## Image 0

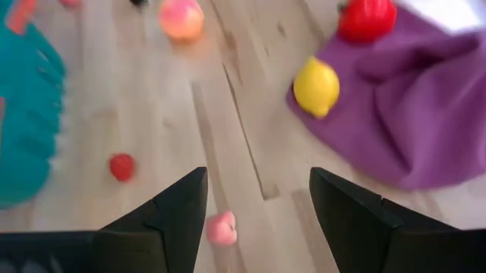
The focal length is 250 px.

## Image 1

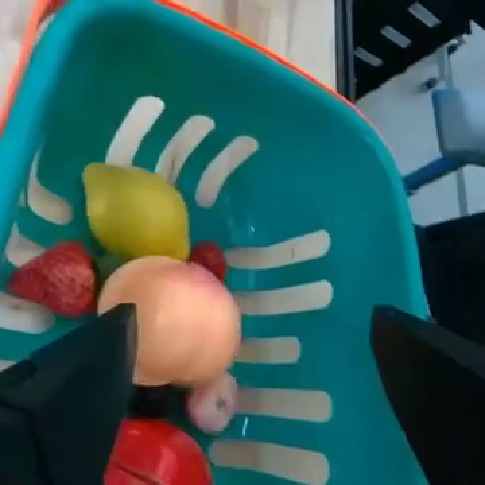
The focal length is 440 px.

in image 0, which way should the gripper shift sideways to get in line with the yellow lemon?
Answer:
Right.
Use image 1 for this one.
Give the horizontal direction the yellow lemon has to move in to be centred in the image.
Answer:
Right.
